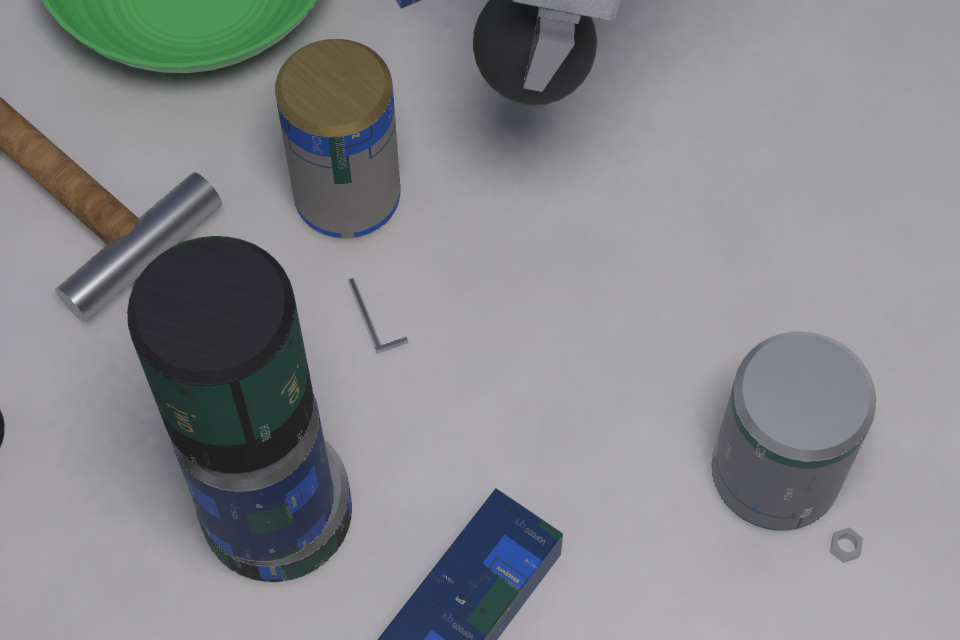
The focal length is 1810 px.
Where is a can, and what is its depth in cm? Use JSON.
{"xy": [340, 137], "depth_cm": 100.0}
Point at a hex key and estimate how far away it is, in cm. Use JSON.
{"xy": [369, 322], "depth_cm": 107.4}
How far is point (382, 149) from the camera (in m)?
1.034
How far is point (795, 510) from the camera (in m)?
0.985
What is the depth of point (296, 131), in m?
1.007
